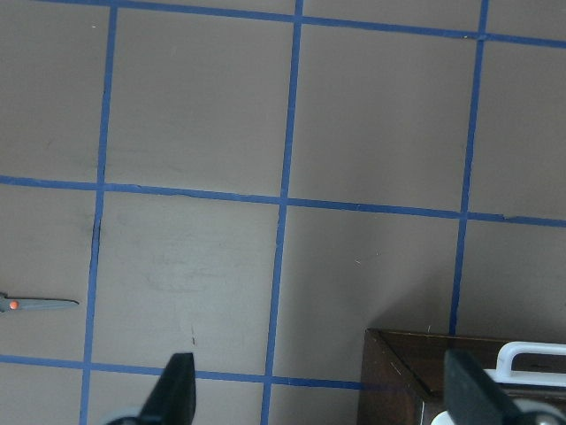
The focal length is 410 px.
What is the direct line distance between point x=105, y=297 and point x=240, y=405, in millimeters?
230 mm
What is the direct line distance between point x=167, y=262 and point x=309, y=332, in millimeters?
211 mm
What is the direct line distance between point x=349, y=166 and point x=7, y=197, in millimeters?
453 mm
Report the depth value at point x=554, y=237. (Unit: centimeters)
55.1 cm
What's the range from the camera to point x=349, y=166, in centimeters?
54.4 cm
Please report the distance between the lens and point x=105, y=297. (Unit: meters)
0.541 m
